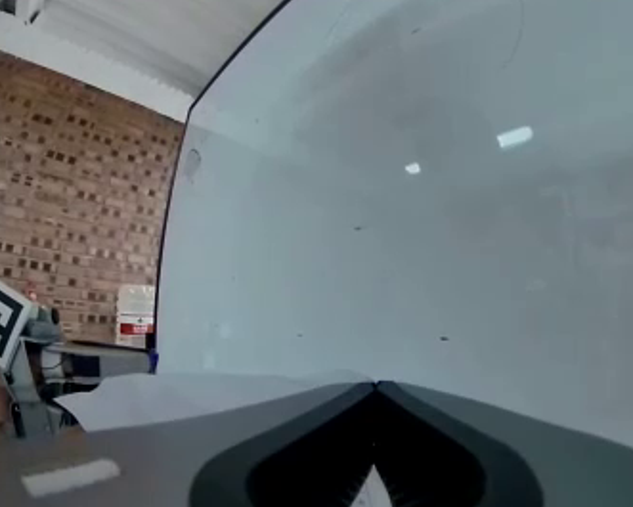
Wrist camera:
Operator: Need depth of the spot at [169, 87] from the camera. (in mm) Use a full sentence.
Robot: The range from the camera to the spot at [169, 87] is 1848 mm.
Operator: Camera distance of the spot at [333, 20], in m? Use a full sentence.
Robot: From the viewpoint of this photo, the spot at [333, 20] is 0.281 m away.
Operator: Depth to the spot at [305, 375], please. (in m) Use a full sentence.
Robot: The spot at [305, 375] appears at a camera distance of 0.221 m.
